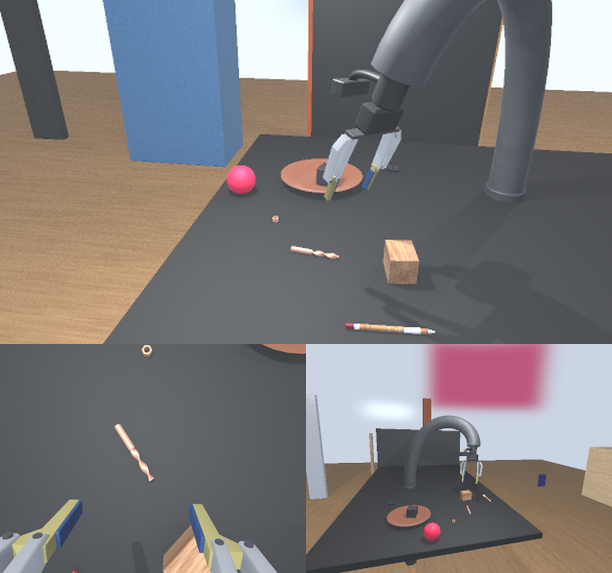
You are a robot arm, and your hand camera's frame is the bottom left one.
**Question:** How far does the block near (185, 556) sit to either side of the jaws?
**Answer:** The left-right offset of the block near (185, 556) with respect to the end effector is 0.048 m to the right.

**Question:** lateral delta fingertips to the drill bit near (133, 450)
**Answer:** Relative to the jaws, the side-to-side position of the drill bit near (133, 450) is 0.016 m to the left.

**Question:** Estimate the left/right move needed to align the gripper with the nut near (145, 348).
**Answer:** To line the gripper up with the nut near (145, 348), it needs to move 0.001 m to the right.

**Question:** If the hand keeps moving straight where it points, how far until the fingertips are level with the nut near (145, 348)?
**Answer:** The nut near (145, 348) lies ahead of the gripper tips, along the gripper axis, by 0.194 m.

